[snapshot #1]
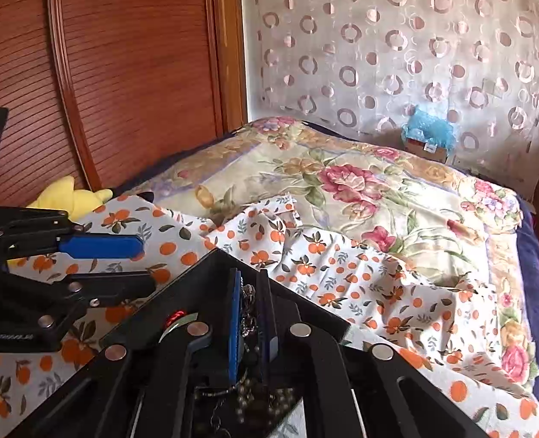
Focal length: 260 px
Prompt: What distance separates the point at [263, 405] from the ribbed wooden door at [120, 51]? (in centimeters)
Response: 101.5 cm.

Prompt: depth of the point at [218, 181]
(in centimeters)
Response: 89.1 cm.

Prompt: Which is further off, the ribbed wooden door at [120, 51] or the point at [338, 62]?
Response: The point at [338, 62].

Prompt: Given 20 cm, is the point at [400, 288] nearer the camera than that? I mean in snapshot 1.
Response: No.

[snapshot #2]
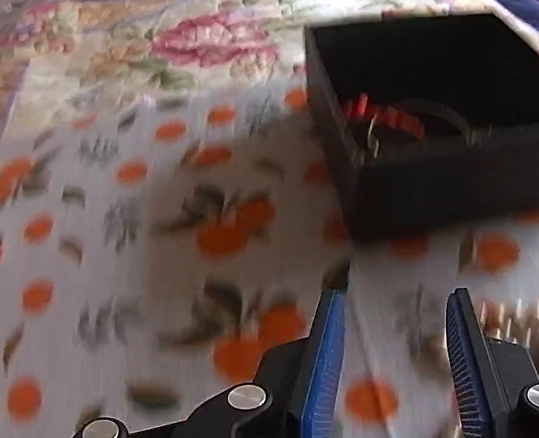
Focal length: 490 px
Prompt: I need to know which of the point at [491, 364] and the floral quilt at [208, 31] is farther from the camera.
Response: The floral quilt at [208, 31].

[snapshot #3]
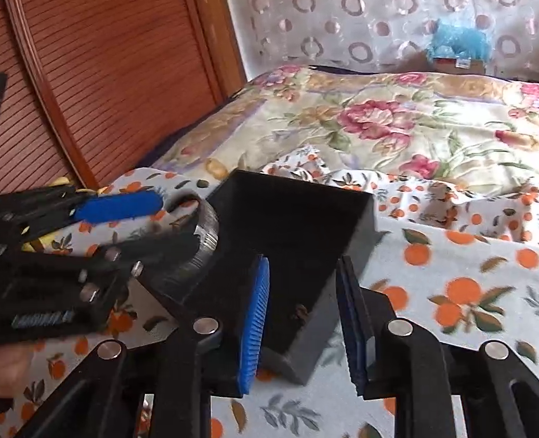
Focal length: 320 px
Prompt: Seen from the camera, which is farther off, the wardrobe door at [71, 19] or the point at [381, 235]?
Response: The wardrobe door at [71, 19].

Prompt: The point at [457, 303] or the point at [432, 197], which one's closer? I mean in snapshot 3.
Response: The point at [457, 303].

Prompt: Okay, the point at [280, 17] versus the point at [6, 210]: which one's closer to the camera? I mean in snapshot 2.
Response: The point at [6, 210].

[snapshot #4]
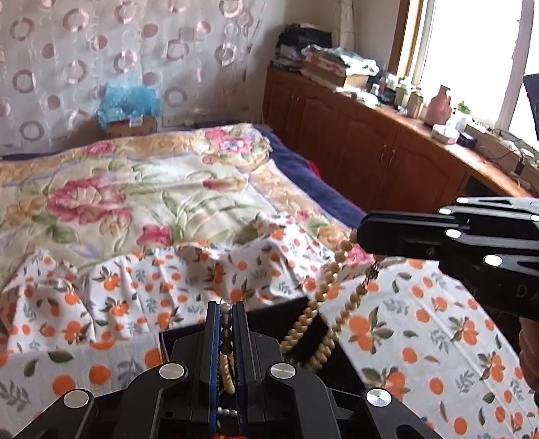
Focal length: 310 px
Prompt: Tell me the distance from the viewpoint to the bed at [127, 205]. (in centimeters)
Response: 85.1 cm.

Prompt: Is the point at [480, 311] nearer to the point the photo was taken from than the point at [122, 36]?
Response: Yes.

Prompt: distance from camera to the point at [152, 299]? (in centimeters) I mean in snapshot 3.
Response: 27.1 cm.

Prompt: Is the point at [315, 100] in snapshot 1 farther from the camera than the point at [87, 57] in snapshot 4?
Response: Yes.

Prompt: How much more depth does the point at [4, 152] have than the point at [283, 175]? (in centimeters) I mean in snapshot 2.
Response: 5.5 cm.

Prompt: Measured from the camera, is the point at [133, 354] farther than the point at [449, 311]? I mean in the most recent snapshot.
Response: No.

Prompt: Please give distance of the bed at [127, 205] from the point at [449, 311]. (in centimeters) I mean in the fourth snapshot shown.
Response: 85.2 cm.

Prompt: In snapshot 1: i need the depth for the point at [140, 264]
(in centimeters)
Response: 27.8 cm.

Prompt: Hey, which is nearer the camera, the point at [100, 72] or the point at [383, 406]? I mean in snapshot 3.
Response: The point at [383, 406].

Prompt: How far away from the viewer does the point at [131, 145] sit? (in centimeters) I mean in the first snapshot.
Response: 87.7 cm.

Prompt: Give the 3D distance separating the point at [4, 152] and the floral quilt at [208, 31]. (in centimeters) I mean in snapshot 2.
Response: 81.8 cm.

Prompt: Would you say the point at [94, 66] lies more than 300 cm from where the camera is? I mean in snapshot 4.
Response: No.

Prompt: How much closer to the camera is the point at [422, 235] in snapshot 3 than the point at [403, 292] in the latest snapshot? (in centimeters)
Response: 12.2 cm.

